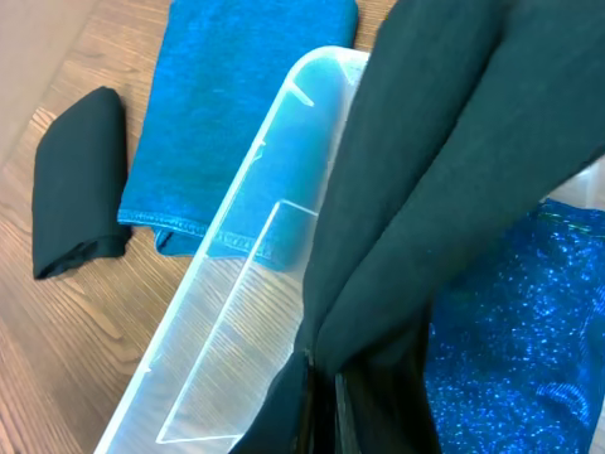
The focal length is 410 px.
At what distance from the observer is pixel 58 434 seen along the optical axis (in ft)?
1.585

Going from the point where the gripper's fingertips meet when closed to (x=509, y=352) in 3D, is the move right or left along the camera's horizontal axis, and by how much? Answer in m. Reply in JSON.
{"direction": "right", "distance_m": 0.130}

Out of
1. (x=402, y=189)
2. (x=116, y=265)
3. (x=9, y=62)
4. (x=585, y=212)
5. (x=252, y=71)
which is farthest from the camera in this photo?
(x=9, y=62)

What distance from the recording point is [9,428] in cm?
52.9

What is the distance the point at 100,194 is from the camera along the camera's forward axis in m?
0.514

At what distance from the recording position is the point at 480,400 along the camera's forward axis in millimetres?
260

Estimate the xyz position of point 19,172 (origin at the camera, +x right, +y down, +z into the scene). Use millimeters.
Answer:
(-468, -91, 698)

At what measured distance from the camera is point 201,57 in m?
0.451

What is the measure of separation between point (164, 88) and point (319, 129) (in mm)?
259

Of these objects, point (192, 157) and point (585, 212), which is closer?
point (585, 212)

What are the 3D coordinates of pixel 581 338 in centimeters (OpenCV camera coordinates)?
(17.2, 6.9, 24.1)

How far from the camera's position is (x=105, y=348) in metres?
0.485

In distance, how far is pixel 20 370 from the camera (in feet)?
1.807

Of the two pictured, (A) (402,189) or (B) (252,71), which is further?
(B) (252,71)

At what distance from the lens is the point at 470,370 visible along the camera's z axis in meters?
0.267

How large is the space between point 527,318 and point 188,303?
0.725 ft

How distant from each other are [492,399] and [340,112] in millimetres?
223

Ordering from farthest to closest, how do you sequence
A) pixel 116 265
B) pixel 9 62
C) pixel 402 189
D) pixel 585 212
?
1. pixel 9 62
2. pixel 116 265
3. pixel 585 212
4. pixel 402 189

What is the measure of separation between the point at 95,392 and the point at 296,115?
1.307 feet

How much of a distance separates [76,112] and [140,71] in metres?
0.109

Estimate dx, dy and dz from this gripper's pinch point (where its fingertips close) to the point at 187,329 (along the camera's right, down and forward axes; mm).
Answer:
(-82, 34, 184)

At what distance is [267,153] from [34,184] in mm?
496

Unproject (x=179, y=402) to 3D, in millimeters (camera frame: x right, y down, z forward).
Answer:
(-86, 124, 292)

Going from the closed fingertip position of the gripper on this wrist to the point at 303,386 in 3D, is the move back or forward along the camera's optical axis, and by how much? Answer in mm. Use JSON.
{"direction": "back", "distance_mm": 22}

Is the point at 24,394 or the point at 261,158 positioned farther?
the point at 24,394

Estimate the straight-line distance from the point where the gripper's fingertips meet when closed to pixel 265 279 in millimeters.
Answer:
231

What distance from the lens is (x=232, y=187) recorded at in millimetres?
270
